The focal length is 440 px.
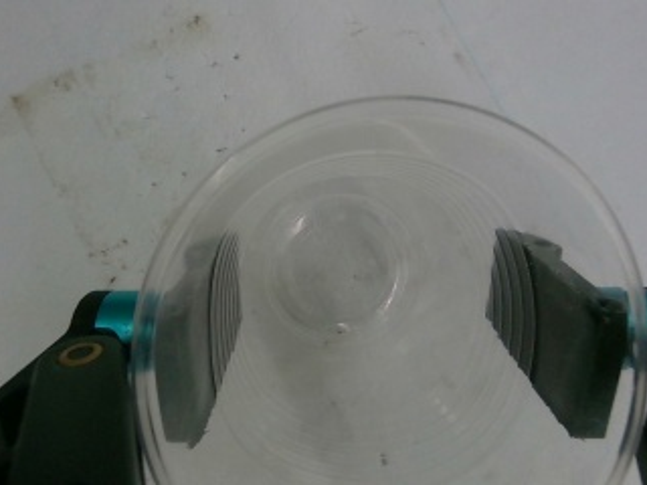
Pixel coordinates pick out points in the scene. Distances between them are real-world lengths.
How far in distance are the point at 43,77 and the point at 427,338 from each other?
0.542 feet

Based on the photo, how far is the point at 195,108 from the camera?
15.8 centimetres

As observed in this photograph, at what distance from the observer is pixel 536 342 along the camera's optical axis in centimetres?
8.8

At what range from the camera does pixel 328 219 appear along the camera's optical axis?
15.3 cm

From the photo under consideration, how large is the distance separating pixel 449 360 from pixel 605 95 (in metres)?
0.119

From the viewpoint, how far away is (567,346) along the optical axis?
7.8cm

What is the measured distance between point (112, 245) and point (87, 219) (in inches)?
0.49

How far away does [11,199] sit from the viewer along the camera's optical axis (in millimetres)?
150

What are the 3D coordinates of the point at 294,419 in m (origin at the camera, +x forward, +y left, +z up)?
(0.151, 0.010, -0.061)

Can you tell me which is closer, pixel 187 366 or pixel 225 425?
pixel 187 366

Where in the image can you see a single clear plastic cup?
(356, 251)

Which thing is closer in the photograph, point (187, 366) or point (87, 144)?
point (187, 366)

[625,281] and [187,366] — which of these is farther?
[625,281]

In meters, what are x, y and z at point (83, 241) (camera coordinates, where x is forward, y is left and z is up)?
(0.151, 0.083, 0.000)

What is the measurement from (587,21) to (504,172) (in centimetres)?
7.2

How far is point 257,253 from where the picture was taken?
0.491ft

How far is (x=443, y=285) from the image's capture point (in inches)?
6.19

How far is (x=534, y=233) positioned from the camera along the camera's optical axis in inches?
6.34
